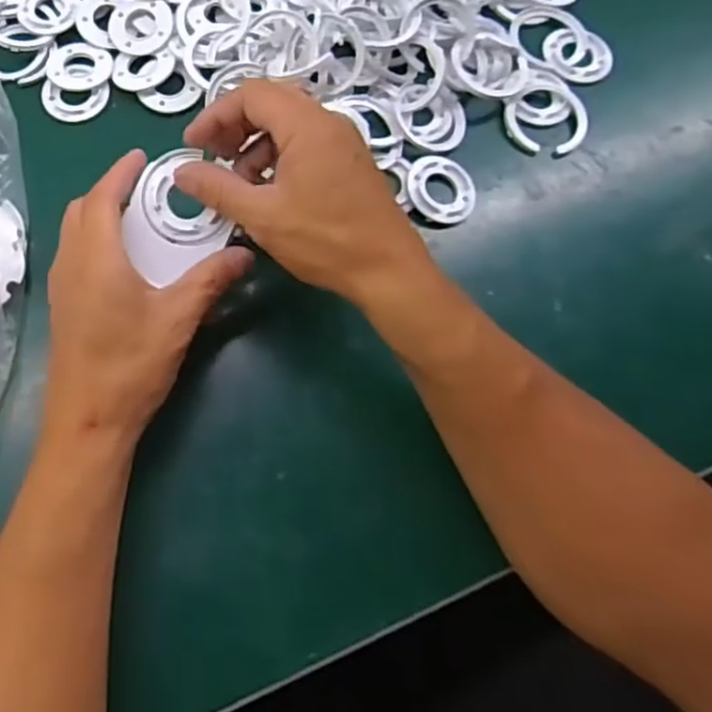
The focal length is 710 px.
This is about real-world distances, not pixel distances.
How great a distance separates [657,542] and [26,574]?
0.259 m

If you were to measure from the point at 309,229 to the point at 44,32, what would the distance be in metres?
0.263

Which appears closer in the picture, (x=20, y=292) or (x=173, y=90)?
(x=20, y=292)

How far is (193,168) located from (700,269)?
12.09 inches

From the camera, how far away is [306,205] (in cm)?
32.1

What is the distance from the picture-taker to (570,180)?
0.467m

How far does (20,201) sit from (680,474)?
0.363 metres

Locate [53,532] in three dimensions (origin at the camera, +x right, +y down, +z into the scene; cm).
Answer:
(-13.1, 7.3, 30.8)

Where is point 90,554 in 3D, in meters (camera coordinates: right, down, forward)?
(-0.117, 0.083, 0.318)

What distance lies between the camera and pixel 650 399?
433 millimetres

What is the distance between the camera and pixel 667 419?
16.91 inches

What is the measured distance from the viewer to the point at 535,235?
460 mm

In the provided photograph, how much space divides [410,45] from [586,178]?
13.7 centimetres

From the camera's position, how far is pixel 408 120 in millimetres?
446

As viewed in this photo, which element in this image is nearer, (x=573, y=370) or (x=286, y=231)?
(x=286, y=231)

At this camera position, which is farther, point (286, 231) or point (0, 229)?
point (0, 229)

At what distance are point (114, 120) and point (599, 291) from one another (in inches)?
12.31

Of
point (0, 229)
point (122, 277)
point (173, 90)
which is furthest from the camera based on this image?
point (173, 90)

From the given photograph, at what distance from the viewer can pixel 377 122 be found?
0.450m

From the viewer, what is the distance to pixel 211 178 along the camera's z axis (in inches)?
13.36

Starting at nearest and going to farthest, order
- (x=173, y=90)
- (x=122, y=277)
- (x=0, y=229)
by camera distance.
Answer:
(x=122, y=277), (x=0, y=229), (x=173, y=90)

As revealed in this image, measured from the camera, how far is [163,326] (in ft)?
1.065

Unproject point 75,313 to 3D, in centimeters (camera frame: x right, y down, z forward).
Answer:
(-12.9, -1.9, 31.2)
